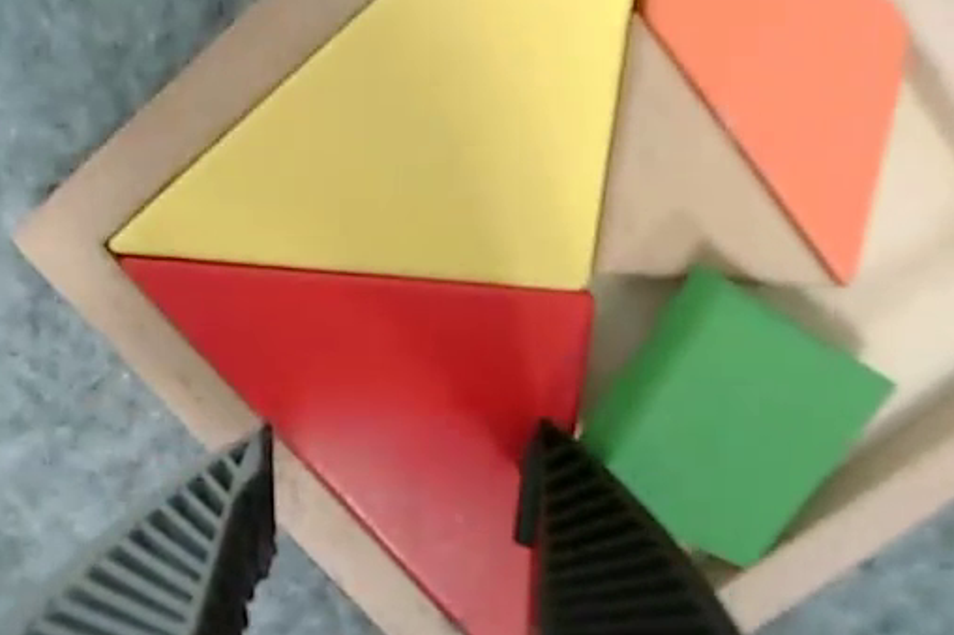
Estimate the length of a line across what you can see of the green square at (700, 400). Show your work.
Physical size ≈ 3.3 cm
Edge pixels: (635, 353), (819, 486)
Size in the image = √((819 − 635)² + (486 − 353)²) = 227 px
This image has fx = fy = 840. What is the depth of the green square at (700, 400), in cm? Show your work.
Distance from the camera = focal length × physical size / size in the image = 840 × 3.3 / 227 = 12.2 cm
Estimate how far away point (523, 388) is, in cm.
12.5
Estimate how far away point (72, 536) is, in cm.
14.4
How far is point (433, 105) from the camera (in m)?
0.11
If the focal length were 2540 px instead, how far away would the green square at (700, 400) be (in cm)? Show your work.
Distance from the camera = focal length × physical size / size in the image = 2540 × 3.3 / 227 = 36.9 cm
